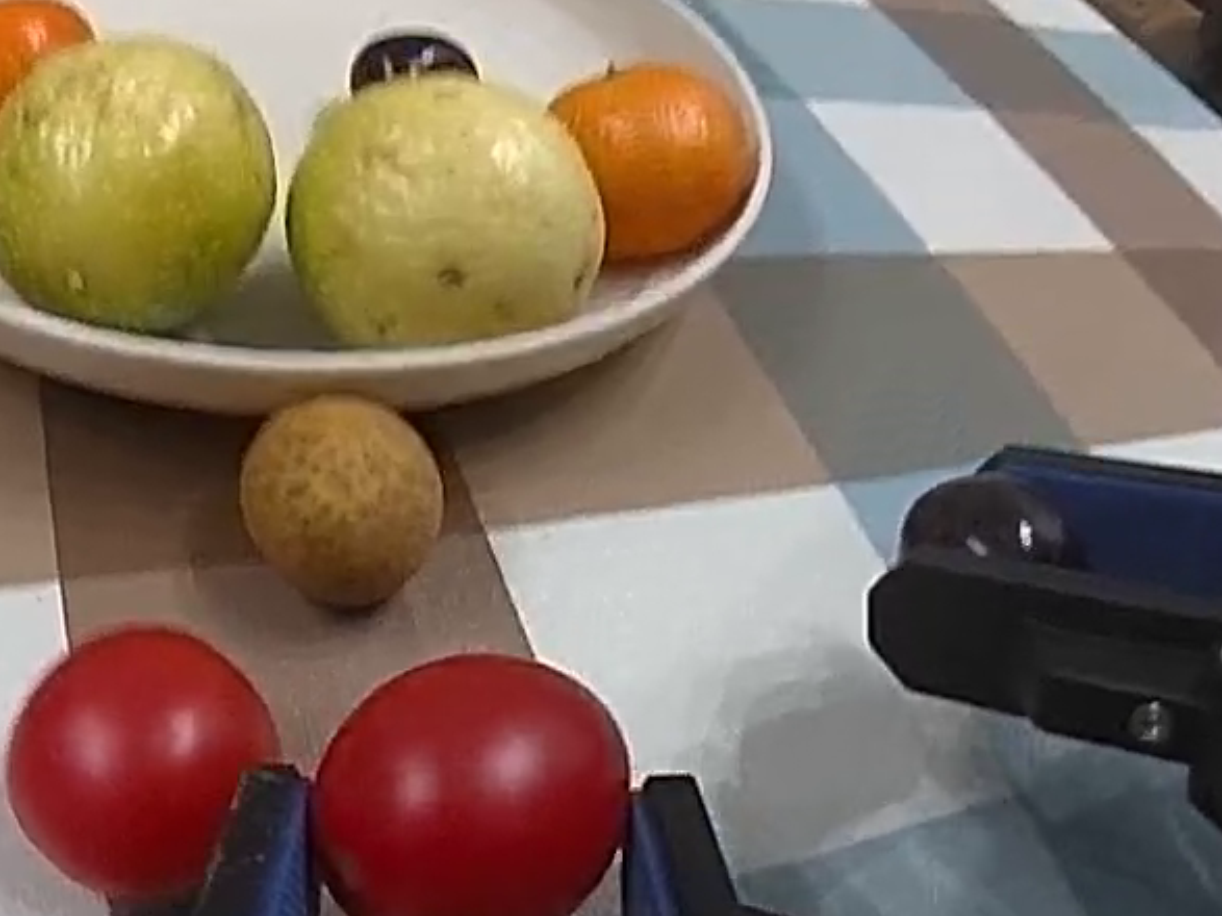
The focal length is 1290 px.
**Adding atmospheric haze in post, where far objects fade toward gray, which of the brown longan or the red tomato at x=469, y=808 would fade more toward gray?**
The brown longan.

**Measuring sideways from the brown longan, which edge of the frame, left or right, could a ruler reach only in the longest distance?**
Right.

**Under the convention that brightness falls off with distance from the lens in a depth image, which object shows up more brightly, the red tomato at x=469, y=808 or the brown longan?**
The red tomato.

